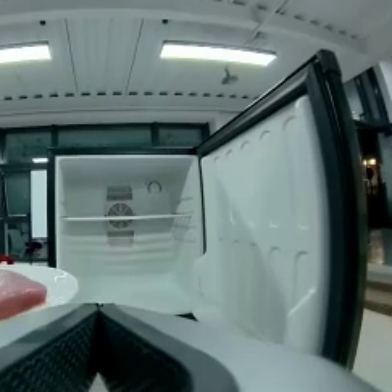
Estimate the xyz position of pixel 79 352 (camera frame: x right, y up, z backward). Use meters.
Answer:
(-0.042, -0.066, -0.083)

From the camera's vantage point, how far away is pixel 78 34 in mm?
1928

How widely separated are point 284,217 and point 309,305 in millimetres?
128

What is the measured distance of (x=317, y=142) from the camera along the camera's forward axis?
304 millimetres

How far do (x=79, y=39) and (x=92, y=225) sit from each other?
2263mm

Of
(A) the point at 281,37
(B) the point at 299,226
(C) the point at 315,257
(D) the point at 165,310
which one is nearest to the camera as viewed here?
(C) the point at 315,257

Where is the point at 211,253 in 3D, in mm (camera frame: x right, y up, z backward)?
(40, -134, -584)

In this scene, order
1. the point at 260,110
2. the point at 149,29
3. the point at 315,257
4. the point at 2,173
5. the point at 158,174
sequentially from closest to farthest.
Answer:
the point at 315,257, the point at 260,110, the point at 158,174, the point at 149,29, the point at 2,173

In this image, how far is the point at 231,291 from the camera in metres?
0.507

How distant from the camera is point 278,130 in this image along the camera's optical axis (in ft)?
1.221

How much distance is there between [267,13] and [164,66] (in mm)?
1358

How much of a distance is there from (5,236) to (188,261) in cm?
361.8

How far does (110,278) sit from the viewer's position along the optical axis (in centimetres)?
74.3

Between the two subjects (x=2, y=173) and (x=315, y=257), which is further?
(x=2, y=173)

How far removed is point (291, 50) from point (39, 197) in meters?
3.659

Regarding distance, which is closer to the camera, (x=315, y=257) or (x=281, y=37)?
(x=315, y=257)

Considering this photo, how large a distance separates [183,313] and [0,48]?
7.503 feet

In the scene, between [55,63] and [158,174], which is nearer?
[158,174]

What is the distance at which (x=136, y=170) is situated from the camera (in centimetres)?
71.1

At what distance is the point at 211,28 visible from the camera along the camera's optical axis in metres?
2.283

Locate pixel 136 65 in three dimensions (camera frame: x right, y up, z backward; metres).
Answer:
(-0.644, 1.617, -2.726)

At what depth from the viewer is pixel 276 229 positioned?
0.394 m

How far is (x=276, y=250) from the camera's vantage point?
0.391m
